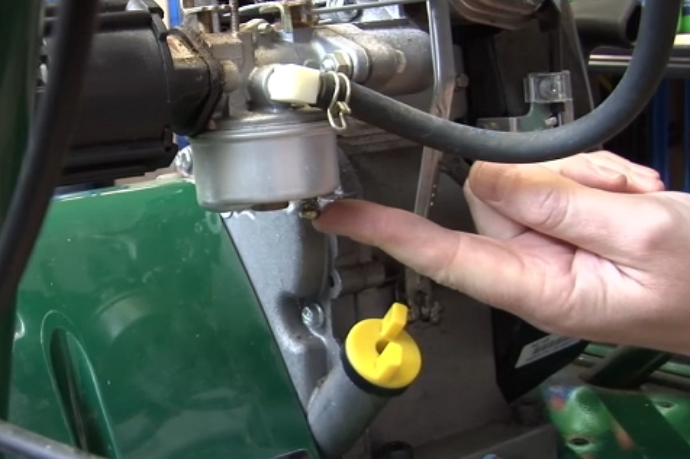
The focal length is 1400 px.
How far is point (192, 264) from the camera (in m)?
0.530
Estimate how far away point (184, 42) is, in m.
0.481
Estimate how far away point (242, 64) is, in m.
0.482
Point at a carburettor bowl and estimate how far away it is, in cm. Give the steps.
Pixel: (265, 164)
Edge pixels: (194, 174), (335, 152)
Apparent size = sqrt((335 - 194)**2 + (174 - 152)**2) = 143 px
True size ~ 4.8 cm
Depth = focal length * true size / apparent size = 1400 * 4.8 / 143 = 47.0 cm
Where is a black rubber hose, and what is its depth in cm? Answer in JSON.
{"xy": [622, 94], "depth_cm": 43.2}
